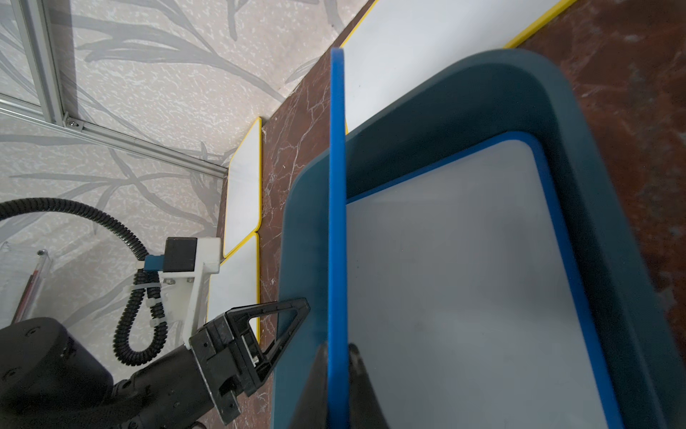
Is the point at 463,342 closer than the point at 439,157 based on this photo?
Yes

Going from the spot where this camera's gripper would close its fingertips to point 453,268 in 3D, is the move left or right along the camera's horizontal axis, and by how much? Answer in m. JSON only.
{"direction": "right", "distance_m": 0.091}

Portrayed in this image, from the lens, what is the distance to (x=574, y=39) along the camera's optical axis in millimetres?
167

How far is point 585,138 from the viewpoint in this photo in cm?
10.3

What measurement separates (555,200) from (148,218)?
0.854 metres

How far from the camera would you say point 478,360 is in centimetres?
16.4

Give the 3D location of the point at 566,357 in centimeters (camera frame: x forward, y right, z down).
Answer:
(13.4, 12.9, 7.3)

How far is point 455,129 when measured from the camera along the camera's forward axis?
7.38 inches

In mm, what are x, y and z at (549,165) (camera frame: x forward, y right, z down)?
(154, 137, -30)

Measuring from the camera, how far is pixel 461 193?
7.53 inches

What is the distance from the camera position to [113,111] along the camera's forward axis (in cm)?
59.7

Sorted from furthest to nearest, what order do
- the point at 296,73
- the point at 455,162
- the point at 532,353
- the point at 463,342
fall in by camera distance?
the point at 296,73 > the point at 455,162 > the point at 463,342 > the point at 532,353

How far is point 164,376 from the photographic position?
0.187 meters

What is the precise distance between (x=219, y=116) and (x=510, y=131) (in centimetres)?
64.8

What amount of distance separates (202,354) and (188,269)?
72mm

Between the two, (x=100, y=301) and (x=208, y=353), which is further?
(x=100, y=301)

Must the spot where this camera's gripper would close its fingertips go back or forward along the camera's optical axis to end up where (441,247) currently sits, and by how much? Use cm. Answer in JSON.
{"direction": "forward", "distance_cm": 10.1}

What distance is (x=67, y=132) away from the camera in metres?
0.608

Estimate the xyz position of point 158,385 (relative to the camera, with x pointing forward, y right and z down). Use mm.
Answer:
(184, -134, 121)

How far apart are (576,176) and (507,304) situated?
87mm

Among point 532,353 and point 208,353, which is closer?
point 532,353

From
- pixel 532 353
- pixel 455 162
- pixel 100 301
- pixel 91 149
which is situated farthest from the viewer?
pixel 91 149

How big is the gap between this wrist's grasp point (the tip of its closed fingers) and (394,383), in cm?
14.7

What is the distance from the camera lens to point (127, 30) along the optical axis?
43.2 cm

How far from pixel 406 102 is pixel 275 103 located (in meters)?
0.493

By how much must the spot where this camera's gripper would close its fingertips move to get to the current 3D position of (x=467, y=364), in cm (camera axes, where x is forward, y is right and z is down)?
(7.3, 9.2, 4.6)

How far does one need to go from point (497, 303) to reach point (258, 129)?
0.596 metres
